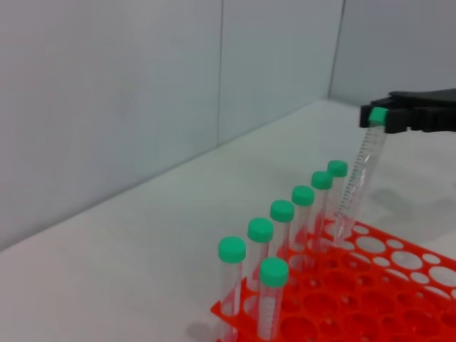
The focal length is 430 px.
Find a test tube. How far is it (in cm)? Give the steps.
Location: (273, 268)
Edges: (259, 298), (282, 299)
Size in the image = √((282 − 259)² + (299 − 298)²) = 23 px
Physical size ≈ 1.7 cm
Depth = focal length × physical size / size in the image = 430 × 1.7 / 23 = 31.8 cm
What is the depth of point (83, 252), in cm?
50.1
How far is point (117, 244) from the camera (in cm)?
51.7
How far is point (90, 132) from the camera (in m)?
0.54
